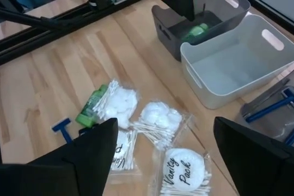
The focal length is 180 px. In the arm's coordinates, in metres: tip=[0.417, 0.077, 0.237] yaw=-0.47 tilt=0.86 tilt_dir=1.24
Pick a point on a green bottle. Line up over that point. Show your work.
Green bottle: pixel (91, 106)
Spot straight below the gripper: (180, 168)
Error right in the picture ≈ -0.176 m
Error up in the picture ≈ 0.124 m
Picture right, in the arm's axes = (cos(yaw), sin(yaw)) = (cos(-0.47), sin(-0.47)) = (0.892, -0.453)
Picture up, in the arm's axes = (-sin(yaw), cos(yaw)) = (0.453, 0.892)
Move = error right * picture right + error up * picture up = -0.176 * (0.892, -0.453) + 0.124 * (0.453, 0.892) = (-0.101, 0.190) m
Target = tip + move = (0.417, 0.077) + (-0.101, 0.190) = (0.316, 0.267) m
Length of the move = sqrt((-0.101)^2 + 0.190^2) = 0.215 m
Lined up before the move (within 0.02 m)? 0.215 >= 0.02, so no
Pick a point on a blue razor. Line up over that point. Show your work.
Blue razor: pixel (62, 129)
Spot straight below the gripper: (180, 168)
Error right in the picture ≈ -0.243 m
Error up in the picture ≈ 0.082 m
Picture right, in the arm's axes = (cos(yaw), sin(yaw)) = (cos(-0.47), sin(-0.47)) = (0.892, -0.453)
Picture up, in the arm's axes = (-sin(yaw), cos(yaw)) = (0.453, 0.892)
Move = error right * picture right + error up * picture up = -0.243 * (0.892, -0.453) + 0.082 * (0.453, 0.892) = (-0.180, 0.183) m
Target = tip + move = (0.417, 0.077) + (-0.180, 0.183) = (0.237, 0.260) m
Length of the move = sqrt((-0.180)^2 + 0.183^2) = 0.257 m
Lined up before the move (within 0.02 m)? 0.257 >= 0.02, so no
